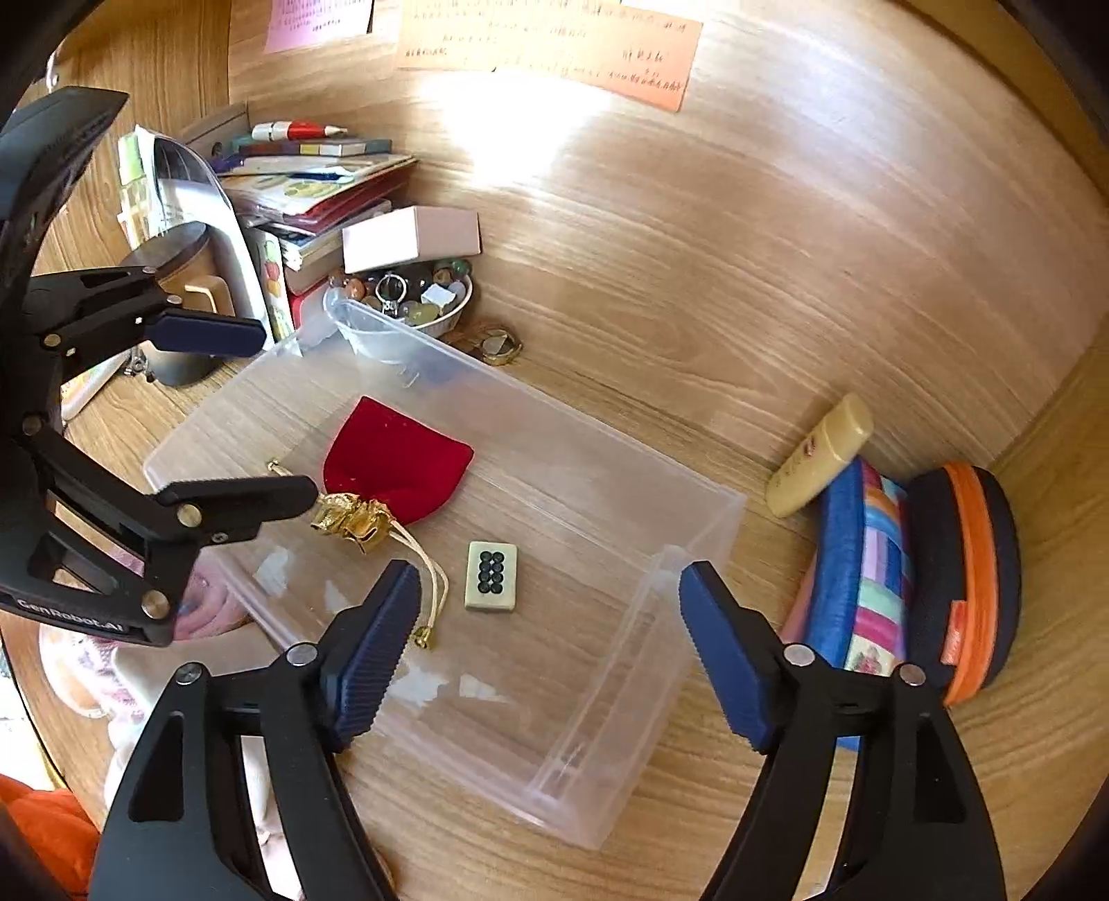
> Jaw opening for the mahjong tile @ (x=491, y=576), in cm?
Around 2.5 cm
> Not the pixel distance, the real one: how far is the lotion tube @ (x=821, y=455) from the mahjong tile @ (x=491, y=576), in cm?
Around 21.0 cm
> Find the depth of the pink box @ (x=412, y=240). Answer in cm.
Around 22.6 cm
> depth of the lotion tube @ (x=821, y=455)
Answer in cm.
Around 23.0 cm
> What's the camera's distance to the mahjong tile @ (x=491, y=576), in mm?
Around 206 mm
